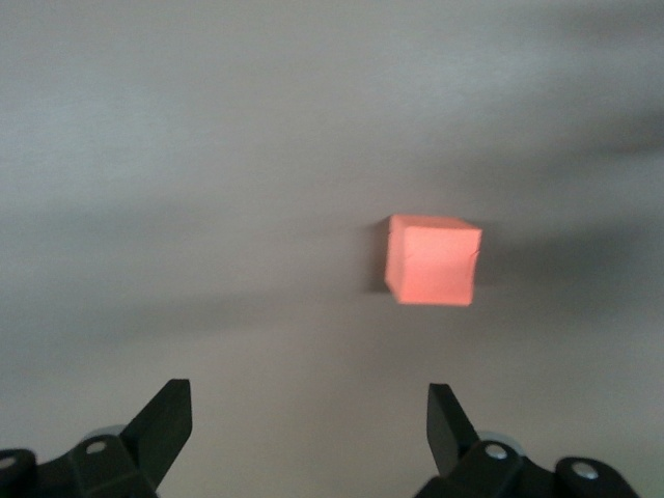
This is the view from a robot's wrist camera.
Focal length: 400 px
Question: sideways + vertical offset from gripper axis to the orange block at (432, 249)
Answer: Right 8.5 centimetres and up 5.2 centimetres

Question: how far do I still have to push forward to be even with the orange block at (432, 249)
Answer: 15.1 centimetres

